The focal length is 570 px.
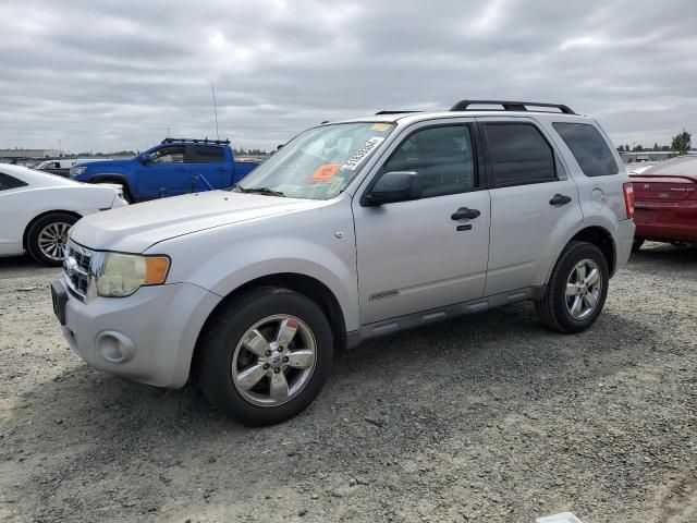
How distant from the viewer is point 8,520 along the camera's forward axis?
8.29 ft

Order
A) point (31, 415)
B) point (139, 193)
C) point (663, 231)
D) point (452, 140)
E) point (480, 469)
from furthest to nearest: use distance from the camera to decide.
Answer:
1. point (139, 193)
2. point (663, 231)
3. point (452, 140)
4. point (31, 415)
5. point (480, 469)

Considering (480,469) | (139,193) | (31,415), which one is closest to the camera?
(480,469)

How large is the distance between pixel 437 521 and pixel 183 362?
148cm

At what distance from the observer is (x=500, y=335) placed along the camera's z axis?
4.82 m

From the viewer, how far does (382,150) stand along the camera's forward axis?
3709mm

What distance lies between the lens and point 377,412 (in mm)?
3453

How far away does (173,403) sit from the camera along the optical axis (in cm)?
357

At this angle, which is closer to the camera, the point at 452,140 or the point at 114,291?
the point at 114,291

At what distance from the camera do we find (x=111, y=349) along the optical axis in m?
2.98

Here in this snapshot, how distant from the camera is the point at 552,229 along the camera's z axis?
14.7ft

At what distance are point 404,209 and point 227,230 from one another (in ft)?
3.91

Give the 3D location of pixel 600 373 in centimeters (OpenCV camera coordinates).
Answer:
(178, 79, 402)

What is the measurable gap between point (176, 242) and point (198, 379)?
0.78 meters

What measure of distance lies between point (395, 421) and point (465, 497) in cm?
76

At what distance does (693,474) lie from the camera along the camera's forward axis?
9.18 feet

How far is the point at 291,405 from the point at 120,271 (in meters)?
1.21

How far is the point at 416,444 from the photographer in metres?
3.09

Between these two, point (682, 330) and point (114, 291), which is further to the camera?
point (682, 330)

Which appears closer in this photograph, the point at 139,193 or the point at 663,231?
the point at 663,231

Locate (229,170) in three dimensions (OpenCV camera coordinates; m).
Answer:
(-2.99, -2.28, 14.27)

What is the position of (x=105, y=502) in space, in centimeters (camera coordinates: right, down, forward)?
(-113, 112, 264)

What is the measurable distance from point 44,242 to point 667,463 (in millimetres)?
7632
